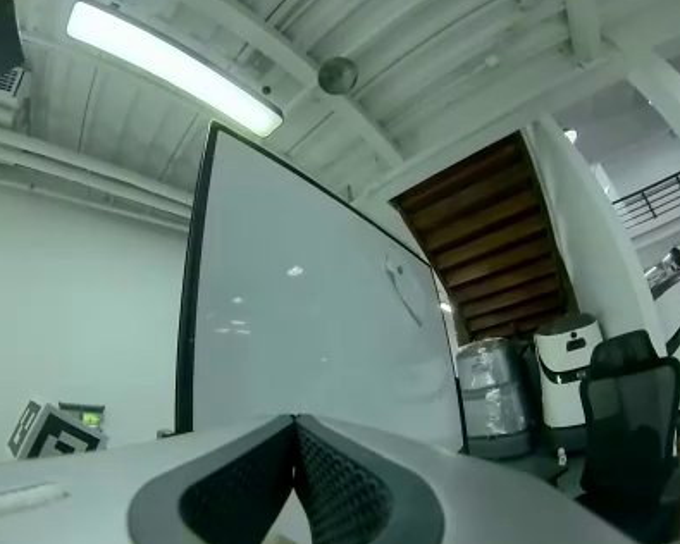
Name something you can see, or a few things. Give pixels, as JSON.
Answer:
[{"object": "board", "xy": [309, 315]}]

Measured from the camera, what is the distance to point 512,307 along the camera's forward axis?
9.228 ft

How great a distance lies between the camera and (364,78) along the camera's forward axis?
1.51 metres

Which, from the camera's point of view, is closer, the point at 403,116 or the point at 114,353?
the point at 114,353

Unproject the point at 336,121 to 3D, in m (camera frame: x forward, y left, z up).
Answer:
(1.807, -0.002, 1.115)

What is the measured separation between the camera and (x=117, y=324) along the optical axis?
1442 mm

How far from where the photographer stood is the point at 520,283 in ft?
8.67

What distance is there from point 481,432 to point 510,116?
2517 mm

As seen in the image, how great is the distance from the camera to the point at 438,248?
2.74 meters

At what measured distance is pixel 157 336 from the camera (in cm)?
164.4

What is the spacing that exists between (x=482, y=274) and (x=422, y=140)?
5.165 feet

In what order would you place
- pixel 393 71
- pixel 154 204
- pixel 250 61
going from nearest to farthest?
pixel 250 61, pixel 393 71, pixel 154 204

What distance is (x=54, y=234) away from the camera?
1.26 m

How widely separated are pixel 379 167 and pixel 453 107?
780mm

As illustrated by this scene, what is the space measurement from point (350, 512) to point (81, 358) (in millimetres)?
2067

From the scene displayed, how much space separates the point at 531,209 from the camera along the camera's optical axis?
2261 mm

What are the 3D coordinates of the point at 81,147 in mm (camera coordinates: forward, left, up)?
(1339, 1961, 1045)

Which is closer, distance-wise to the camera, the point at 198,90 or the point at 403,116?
the point at 198,90
